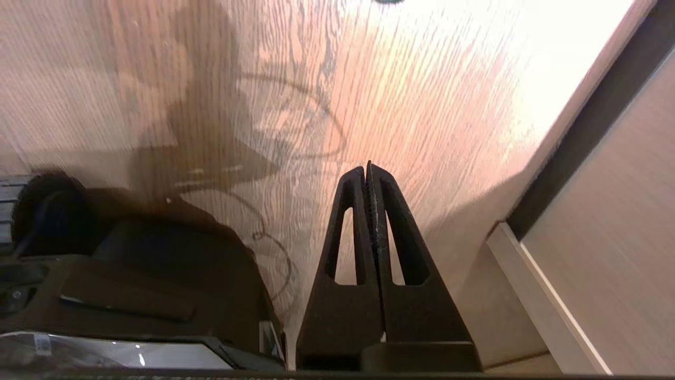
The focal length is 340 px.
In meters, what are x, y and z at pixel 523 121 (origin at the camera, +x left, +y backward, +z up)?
(-0.271, -0.495, 0.097)

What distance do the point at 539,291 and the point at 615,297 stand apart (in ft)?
0.359

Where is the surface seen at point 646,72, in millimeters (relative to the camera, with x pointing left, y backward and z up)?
(-374, -409, 140)

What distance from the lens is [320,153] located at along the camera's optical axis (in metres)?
0.482

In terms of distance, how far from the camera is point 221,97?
40.9cm

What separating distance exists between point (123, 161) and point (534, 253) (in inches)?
25.15

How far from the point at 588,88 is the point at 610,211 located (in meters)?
0.172

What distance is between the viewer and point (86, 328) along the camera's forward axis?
0.288 m

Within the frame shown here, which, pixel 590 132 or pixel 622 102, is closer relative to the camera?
pixel 622 102

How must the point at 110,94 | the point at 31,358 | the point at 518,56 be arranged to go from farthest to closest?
the point at 518,56 → the point at 110,94 → the point at 31,358

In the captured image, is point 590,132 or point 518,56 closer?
point 518,56

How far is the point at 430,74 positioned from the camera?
430 mm

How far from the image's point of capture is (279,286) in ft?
2.231

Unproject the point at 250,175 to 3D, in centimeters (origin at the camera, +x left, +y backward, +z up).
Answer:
(12.6, -49.0, 1.8)

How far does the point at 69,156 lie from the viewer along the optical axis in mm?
433

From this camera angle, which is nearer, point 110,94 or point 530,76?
point 110,94

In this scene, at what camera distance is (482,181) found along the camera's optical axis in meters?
0.567

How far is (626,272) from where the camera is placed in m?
0.416

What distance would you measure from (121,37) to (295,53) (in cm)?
18.1

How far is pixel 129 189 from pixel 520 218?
0.634m

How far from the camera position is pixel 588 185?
0.473 m

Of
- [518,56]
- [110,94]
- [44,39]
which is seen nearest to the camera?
[44,39]

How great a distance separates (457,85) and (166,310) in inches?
17.03
